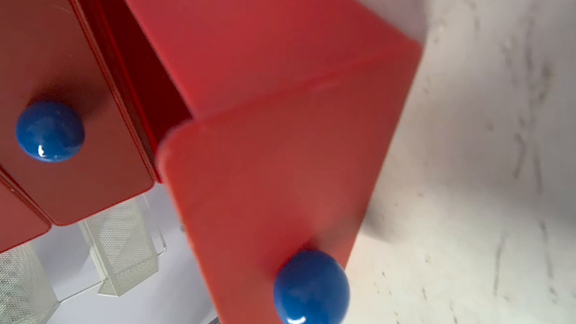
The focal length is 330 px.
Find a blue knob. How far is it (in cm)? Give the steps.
Pixel: (50, 131)
Opposite edges: (50, 102), (50, 162)
Apparent span = 162 - 102 = 60 px
True span ≈ 3.0 cm
Distance = focal length · true span / apparent span = 330 · 3.0 / 60 = 16.5 cm
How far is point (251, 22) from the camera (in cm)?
8.5
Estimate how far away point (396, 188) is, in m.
0.117
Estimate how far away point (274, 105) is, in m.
0.068
